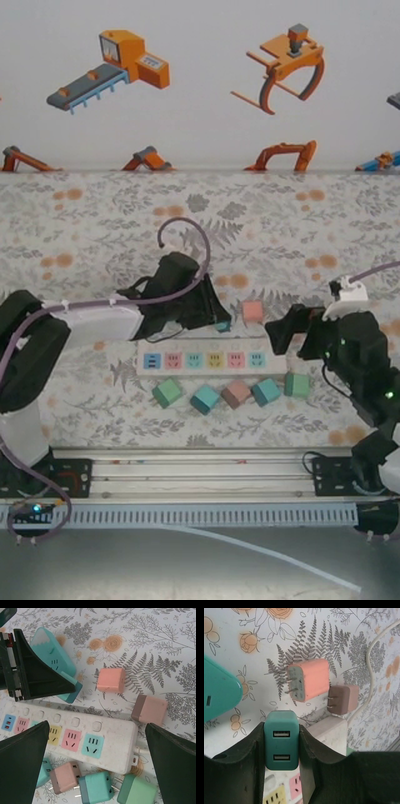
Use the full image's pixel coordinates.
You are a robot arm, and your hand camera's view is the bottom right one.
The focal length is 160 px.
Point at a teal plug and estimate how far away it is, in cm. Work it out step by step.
Position in the image: (280, 746)
Endpoints: (264, 740), (298, 740)
Size in the image = 298 - 264 = 34 px
Physical size ≈ 2.5 cm
Distance from the camera = focal length · physical size / size in the image = 160 · 2.5 / 34 = 11.8 cm
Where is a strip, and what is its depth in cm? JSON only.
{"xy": [278, 793], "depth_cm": 17.6}
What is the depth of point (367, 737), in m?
0.38
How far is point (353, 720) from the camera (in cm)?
31.4
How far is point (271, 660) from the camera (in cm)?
16.8
